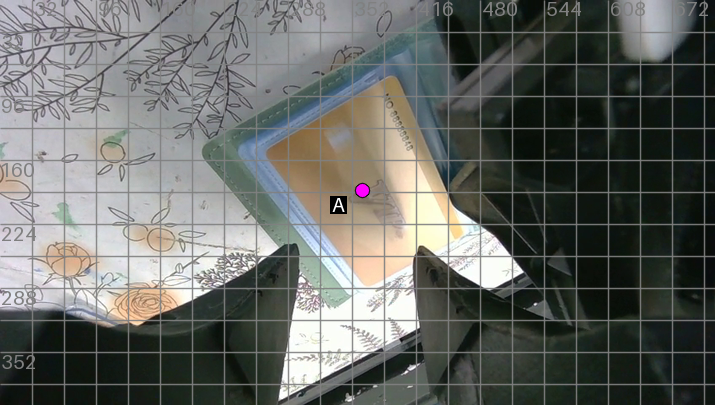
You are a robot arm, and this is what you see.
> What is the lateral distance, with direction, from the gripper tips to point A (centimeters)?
Right: 0.3 centimetres.
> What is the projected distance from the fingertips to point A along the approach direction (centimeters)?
1.7 centimetres.
